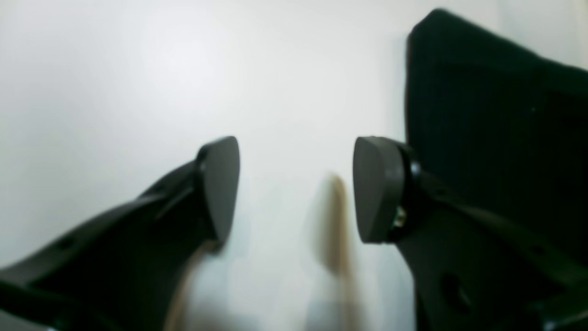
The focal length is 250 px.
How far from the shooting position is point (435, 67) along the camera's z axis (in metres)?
0.163

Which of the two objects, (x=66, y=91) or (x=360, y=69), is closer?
(x=66, y=91)

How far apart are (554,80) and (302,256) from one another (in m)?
0.249

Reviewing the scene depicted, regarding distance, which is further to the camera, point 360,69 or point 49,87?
point 360,69

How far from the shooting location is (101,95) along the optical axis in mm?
103

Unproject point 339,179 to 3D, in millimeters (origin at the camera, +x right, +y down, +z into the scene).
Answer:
(22, 6, 136)

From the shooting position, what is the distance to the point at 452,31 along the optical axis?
0.168 metres

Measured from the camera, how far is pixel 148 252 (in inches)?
2.58

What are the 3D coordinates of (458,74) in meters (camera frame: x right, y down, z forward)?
(0.109, -0.064, 0.170)

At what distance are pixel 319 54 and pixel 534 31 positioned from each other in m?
0.220

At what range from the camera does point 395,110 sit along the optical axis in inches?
5.99

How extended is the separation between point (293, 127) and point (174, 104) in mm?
56

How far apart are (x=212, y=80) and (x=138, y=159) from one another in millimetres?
49

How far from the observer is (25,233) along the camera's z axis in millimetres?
92

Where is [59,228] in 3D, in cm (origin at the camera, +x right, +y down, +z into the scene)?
(-9.3, 2.4, 9.6)

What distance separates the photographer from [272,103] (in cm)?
12.6

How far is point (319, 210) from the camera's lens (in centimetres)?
13.1

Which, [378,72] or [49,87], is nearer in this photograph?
[49,87]

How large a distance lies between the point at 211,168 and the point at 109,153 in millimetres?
55

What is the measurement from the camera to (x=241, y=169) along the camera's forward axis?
0.120 m

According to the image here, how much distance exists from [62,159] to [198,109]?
2.20 inches
